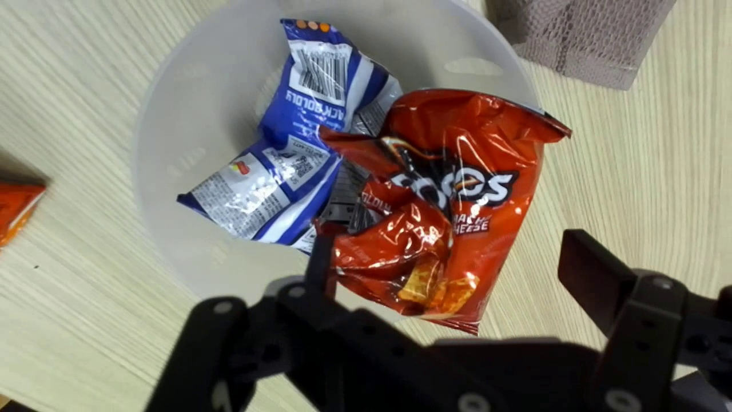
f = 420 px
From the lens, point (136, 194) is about 19.9 cm away.
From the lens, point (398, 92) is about 23.3 cm away.
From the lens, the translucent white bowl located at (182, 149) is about 24.4 cm away.
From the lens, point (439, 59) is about 24.1 cm away.
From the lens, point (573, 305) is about 43.4 cm away.
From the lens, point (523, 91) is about 20.1 cm away.
